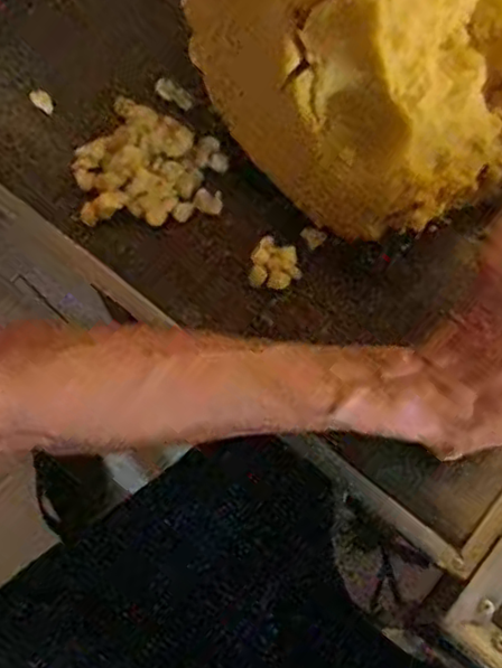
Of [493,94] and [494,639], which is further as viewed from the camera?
[493,94]

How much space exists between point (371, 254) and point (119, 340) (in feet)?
0.670

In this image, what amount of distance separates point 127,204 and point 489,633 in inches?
14.77

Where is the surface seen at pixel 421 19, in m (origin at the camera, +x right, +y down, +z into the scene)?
(0.106, -0.193, 0.436)

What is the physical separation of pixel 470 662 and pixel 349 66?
0.366 m

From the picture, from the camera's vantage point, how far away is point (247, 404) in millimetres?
395

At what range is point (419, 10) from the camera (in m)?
0.431

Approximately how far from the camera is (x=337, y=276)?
1.638 feet

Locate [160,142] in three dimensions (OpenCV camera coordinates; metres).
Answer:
(-0.063, -0.136, 0.521)

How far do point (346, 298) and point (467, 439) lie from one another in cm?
13.7

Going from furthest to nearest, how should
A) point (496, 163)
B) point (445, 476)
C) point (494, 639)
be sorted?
point (496, 163) → point (445, 476) → point (494, 639)

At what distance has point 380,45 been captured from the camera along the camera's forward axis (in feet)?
1.393

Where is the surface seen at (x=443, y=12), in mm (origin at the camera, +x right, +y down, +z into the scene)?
(121, -201, 443)

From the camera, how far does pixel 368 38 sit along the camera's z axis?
425mm

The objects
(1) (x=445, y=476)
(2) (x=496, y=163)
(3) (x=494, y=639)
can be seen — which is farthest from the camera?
(2) (x=496, y=163)

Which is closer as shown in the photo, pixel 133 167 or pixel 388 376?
pixel 388 376

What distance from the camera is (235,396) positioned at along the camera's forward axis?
0.395 meters

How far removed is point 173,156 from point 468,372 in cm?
26.7

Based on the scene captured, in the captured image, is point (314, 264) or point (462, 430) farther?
point (314, 264)

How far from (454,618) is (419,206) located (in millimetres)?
263

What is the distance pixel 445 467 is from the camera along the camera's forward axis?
1.404 ft

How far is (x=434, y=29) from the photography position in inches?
17.64

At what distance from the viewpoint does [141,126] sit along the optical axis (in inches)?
20.64
